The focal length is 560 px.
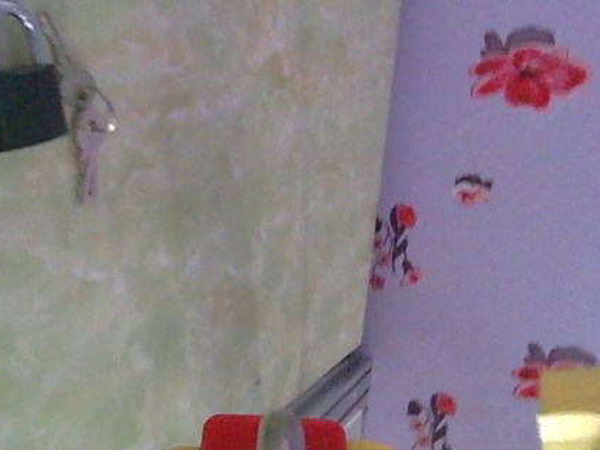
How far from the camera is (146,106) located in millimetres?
283

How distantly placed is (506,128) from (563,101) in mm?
62

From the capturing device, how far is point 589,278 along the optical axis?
25.28 inches

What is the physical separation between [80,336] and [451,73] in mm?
552

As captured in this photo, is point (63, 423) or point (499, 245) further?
point (499, 245)

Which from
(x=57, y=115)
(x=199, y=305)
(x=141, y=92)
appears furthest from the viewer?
(x=199, y=305)

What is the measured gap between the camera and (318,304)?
0.542 m

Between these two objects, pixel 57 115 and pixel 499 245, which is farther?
pixel 499 245

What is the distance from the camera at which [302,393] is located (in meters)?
0.550

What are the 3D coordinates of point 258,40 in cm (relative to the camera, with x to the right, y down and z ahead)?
(-2.8, -12.0, 37.4)

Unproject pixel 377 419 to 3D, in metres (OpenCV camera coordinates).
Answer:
(0.105, 0.265, 0.759)

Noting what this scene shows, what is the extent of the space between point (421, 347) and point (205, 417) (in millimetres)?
413

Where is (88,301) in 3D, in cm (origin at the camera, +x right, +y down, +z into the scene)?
(-10.2, 3.7, 26.2)

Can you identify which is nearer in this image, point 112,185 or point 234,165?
point 112,185

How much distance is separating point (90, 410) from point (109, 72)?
165 millimetres

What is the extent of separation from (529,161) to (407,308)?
22.7 cm

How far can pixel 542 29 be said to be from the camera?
2.092ft

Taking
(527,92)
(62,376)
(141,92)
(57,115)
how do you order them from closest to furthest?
(57,115) < (62,376) < (141,92) < (527,92)

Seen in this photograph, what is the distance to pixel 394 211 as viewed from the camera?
2.366 ft

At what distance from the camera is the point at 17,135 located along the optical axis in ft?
0.665

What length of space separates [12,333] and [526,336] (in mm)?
600

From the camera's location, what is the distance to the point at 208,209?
0.347m

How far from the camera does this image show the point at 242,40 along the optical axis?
0.358 m
